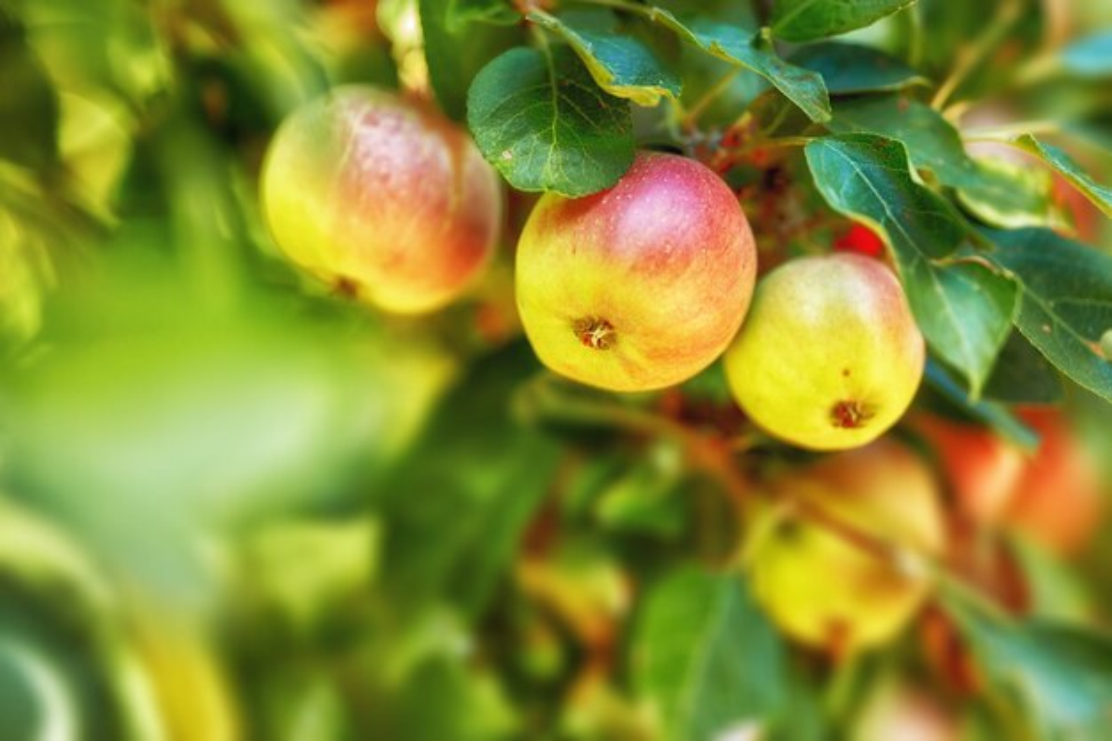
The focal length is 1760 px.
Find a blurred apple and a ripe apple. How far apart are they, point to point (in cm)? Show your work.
Blurred apple: at (841, 565), depth ≈ 56.1 cm
Ripe apple: at (381, 199), depth ≈ 46.0 cm
Gap in the image plane ≈ 17.4 cm
Depth gap = 56.1 - 46.0 = 10.1 cm
Total distance = √(gap in the image plane² + depth gap²) = √(17.4² + 10.1²) = 20.1 cm
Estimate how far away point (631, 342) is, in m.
0.414
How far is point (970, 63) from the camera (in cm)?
54.9
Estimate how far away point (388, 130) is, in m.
0.468
